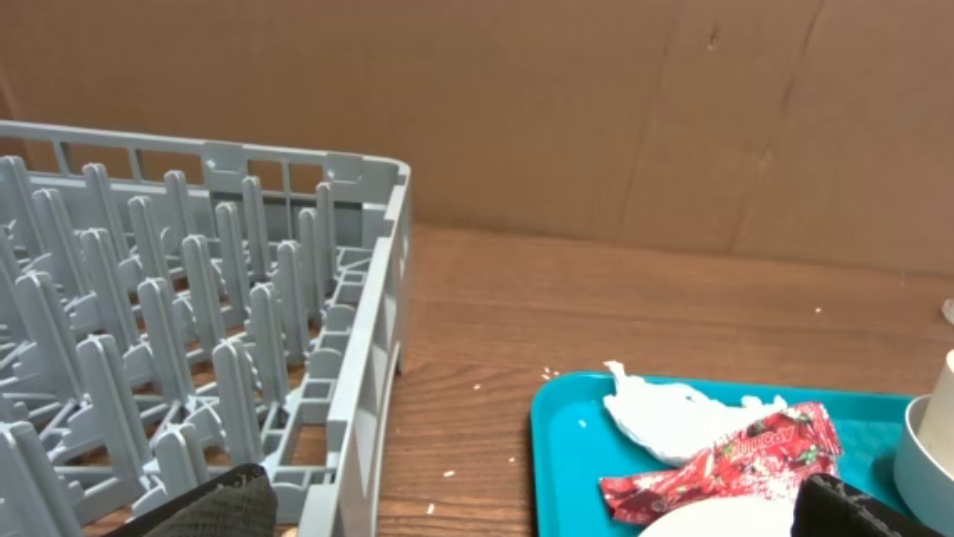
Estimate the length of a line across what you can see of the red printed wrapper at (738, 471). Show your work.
Physical size: about 13.4 cm
Endpoints: (615, 519), (836, 435)
Apparent size = sqrt((836 - 615)^2 + (519 - 435)^2) = 236 px
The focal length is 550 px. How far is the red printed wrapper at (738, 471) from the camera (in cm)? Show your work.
Depth = focal length * physical size / apparent size = 550 * 13.4 / 236 = 31.2 cm
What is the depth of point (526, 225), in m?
0.62
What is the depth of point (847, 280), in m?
0.63
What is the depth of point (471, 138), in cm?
56.8
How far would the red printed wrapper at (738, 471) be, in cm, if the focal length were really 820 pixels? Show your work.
Depth = focal length * physical size / apparent size = 820 * 13.4 / 236 = 46.6 cm
